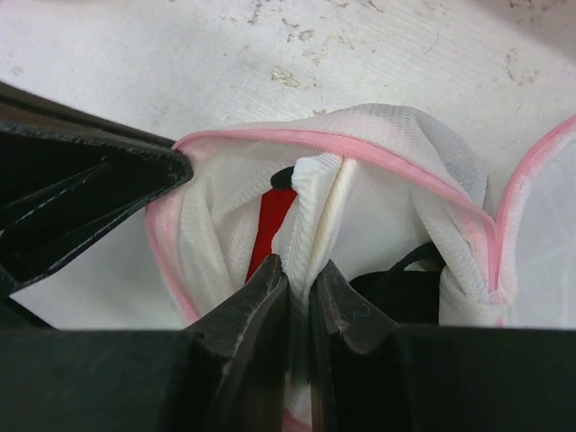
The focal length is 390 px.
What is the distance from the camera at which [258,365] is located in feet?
0.234

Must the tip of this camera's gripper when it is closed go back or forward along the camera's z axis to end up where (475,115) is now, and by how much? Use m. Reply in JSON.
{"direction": "forward", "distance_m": 0.093}

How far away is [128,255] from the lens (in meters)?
0.269

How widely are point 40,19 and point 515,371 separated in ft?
1.193

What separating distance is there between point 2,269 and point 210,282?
73 mm

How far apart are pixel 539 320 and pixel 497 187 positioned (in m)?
0.084

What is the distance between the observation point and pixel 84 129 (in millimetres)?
145

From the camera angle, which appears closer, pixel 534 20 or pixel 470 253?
pixel 470 253

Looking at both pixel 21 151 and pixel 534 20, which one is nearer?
pixel 21 151

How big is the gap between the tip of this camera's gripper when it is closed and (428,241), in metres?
0.070

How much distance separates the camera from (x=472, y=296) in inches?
6.45

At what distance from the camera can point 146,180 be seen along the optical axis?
163 mm

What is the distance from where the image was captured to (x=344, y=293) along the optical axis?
101mm

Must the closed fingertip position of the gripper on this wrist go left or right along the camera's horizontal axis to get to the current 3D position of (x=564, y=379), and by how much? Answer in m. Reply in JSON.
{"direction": "right", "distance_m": 0.018}

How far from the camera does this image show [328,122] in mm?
141

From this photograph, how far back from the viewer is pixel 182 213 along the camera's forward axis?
0.585 feet

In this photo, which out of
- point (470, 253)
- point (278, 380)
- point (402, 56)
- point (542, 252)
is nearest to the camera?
point (278, 380)

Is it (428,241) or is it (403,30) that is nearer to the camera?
(428,241)

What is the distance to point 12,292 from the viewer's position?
0.142 meters

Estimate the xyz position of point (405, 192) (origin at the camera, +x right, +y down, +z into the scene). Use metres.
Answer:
(0.047, -0.009, 0.153)

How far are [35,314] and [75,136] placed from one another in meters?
0.196

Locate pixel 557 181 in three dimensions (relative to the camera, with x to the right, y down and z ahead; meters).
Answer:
(0.166, -0.021, 0.231)

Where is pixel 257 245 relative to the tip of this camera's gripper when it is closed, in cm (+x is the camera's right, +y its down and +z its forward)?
(-1.7, -0.5, 2.6)

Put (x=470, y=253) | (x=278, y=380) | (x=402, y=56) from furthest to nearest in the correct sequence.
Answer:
(x=402, y=56) → (x=470, y=253) → (x=278, y=380)

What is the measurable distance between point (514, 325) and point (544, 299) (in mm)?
24

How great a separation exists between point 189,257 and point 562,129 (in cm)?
23.2

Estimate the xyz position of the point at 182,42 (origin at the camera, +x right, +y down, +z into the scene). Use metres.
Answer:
(-0.073, -0.121, 0.274)
